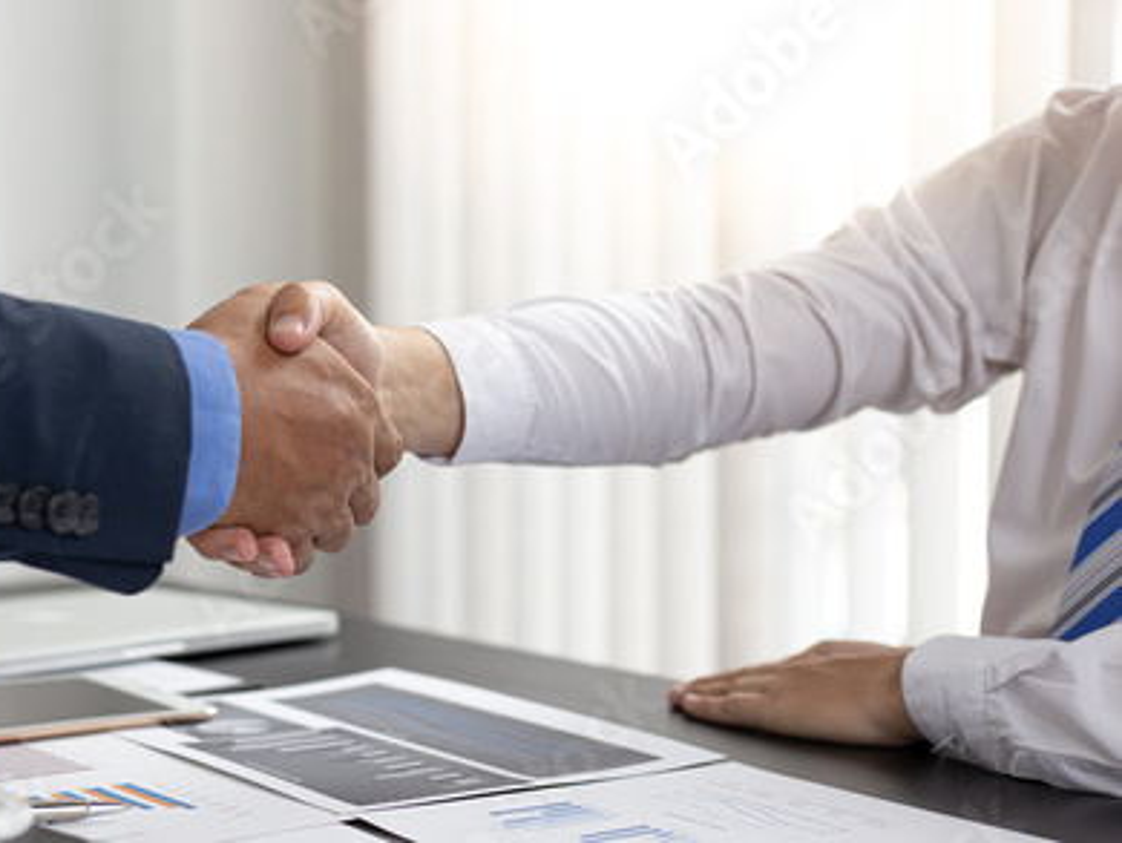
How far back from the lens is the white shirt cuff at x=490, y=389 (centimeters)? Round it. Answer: 126 cm
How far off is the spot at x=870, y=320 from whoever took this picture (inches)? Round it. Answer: 51 in
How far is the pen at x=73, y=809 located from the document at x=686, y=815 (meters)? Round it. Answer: 0.25 m
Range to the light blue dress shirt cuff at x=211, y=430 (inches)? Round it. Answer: 40 in
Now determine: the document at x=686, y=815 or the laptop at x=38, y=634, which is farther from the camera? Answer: the laptop
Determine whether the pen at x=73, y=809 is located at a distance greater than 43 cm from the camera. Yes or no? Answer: yes
